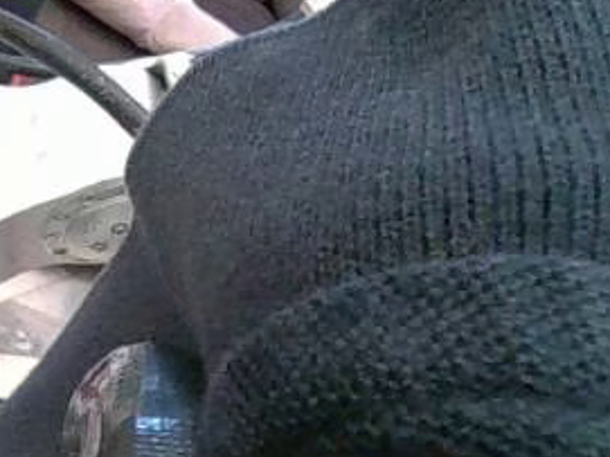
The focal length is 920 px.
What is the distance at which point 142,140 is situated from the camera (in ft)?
0.31

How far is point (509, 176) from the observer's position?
0.06 meters

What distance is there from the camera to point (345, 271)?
0.208 feet

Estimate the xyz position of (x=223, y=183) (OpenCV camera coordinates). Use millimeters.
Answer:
(-7, -4, 78)

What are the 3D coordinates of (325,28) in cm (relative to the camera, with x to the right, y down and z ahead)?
(0.2, -1.7, 8.3)

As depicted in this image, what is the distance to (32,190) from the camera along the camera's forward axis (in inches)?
12.14

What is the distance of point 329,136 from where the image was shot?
72 millimetres

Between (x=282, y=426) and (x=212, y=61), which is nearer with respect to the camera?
(x=282, y=426)

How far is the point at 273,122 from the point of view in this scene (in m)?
0.08

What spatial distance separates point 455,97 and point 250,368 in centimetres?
2.4

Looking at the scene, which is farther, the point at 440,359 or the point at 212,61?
the point at 212,61

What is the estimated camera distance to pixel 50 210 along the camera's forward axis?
0.31 metres

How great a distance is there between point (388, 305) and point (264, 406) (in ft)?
0.03

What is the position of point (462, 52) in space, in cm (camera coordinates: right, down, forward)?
(1.1, -1.2, 7.0)

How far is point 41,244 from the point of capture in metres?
0.32

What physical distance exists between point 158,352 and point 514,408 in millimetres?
36

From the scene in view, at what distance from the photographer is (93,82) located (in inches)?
11.52
